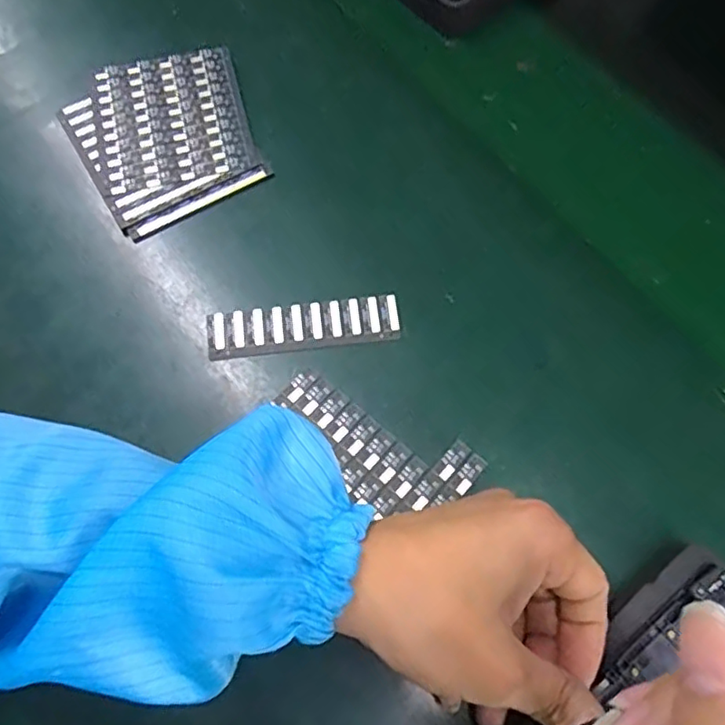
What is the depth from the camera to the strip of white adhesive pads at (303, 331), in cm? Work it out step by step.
Opposite edges: (207, 337), (399, 315)
Real size across the line of sight: about 10.2 cm
Size in the image = sqrt((399 - 207)^2 + (337 - 315)^2) = 193 px
Focal length: about 610 px
Depth = focal length * real size / size in the image = 610 * 10.2 / 193 = 32.2 cm
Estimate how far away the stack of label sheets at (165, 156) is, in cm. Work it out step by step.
Opposite edges: (85, 169), (240, 91)
Real size across the line of sight: about 10.6 cm
Size in the image = sqrt((240 - 85)^2 + (169 - 91)^2) = 174 px
Depth = focal length * real size / size in the image = 610 * 10.6 / 174 = 37.2 cm
